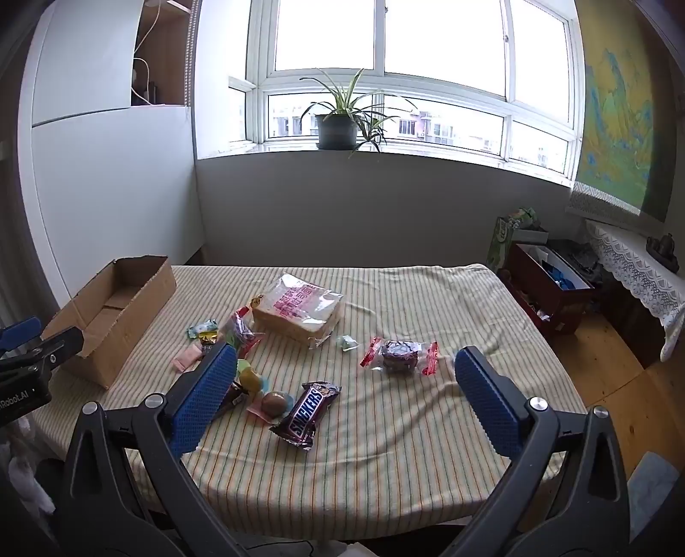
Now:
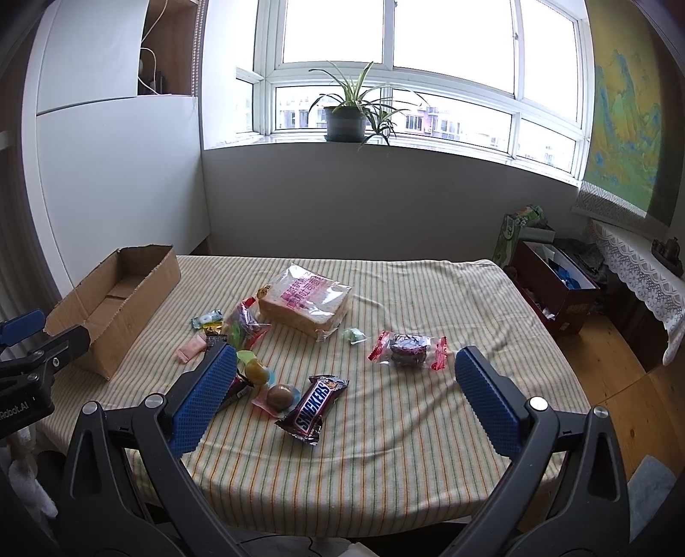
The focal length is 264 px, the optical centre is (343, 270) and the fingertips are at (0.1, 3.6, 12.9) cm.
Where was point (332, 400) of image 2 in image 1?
[325, 406]
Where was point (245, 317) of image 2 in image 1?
[239, 326]
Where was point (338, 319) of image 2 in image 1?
[330, 327]
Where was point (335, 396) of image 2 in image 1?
[327, 403]
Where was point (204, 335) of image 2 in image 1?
[200, 344]
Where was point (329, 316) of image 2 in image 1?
[321, 324]
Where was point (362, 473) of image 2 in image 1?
[355, 477]
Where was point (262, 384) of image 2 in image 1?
[256, 391]
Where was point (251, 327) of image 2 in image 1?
[245, 336]
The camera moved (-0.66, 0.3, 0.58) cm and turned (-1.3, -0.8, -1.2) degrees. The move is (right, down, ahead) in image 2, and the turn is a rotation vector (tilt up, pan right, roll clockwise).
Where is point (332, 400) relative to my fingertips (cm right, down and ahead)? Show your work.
Same point in image 1: (325, 406)
Lens distortion: too large to triangulate
Estimated depth ≈ 23.3 cm
Right of the camera ≈ -1.0 cm
Down from the camera ≈ 12.5 cm
From the fingertips = (right, down, depth) − fingertips = (-1.0, 12.5, 23.3) − (0.1, 3.6, 12.9) = (-1.1, 8.9, 10.4) cm
If I closed now, would that point be between the fingertips? no
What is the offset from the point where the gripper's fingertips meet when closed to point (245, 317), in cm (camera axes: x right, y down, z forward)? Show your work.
Same point in image 1: (239, 326)
Lens distortion: small
With the camera's turn undone = (239, 326) rotated by (1.3, 0.8, 1.2) degrees = (243, 317)
Parallax in x = 243 − 245 = -2 px, too small to triangulate
Estimated depth ≈ 29.6 cm
Right of the camera ≈ -11.7 cm
Down from the camera ≈ 5.6 cm
From the fingertips = (right, down, depth) − fingertips = (-11.7, 5.6, 29.6) − (0.1, 3.6, 12.9) = (-11.8, 2.0, 16.7) cm
If I closed now, would that point be between the fingertips? no
